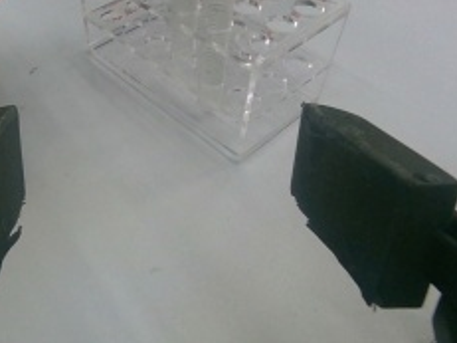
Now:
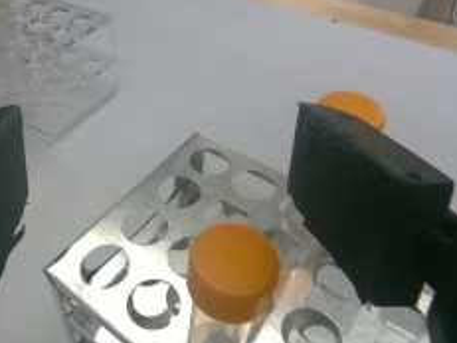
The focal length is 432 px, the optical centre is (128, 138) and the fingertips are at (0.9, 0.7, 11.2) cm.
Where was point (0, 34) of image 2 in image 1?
[202, 17]
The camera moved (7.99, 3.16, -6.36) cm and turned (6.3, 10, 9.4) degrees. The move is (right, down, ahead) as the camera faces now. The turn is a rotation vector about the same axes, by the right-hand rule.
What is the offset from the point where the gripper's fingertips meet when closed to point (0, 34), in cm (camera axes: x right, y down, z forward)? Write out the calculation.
In image 1: (202, 17)
Lens distortion: small
Without the rotation = (202, 17) rotated by (-6.3, -10, -9.4) degrees = (109, 64)
Disparity in x = 109 - 0 = 109 px
Pixels from centre = 109 - 128 = -19 px
Depth = (focal length * move right - pixels from centre * move ahead) / disparity = (432 * 7.99 - (-19) * (-6.36)) / 109 = (3451.68 - 120.84) / 109 = 3330.84 / 109 = 30.6 cm
Right of the camera = (x - centre x) * depth / focal length = (0 - 128) * 30.6 / 432 = -9.1 cm
Down from the camera = (y - centre y) * depth / focal length = (34 - 138) * 30.6 / 432 = -7.4 cm
Offset = (right, down, depth) - fingertips = (-9.1, -7.4, 30.6) - (0.9, 0.7, 11.2) = (-10.0, -8.1, 19.4) cm
Would closing now pinch that exact spot? no
